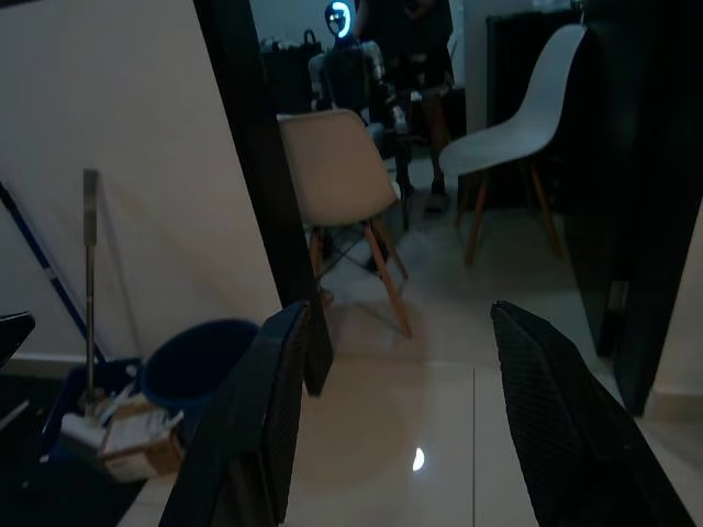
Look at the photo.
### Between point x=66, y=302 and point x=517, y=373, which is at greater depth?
That would be point x=66, y=302.

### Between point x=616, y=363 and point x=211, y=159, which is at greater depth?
That would be point x=616, y=363.

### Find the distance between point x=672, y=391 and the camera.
The depth is 94.1 centimetres.

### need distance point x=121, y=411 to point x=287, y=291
About 50.4 centimetres apart.

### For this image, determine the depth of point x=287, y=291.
About 102.8 centimetres.

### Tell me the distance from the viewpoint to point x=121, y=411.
It's 107.8 centimetres away.

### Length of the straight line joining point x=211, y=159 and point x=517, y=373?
Roughly 88.1 centimetres.

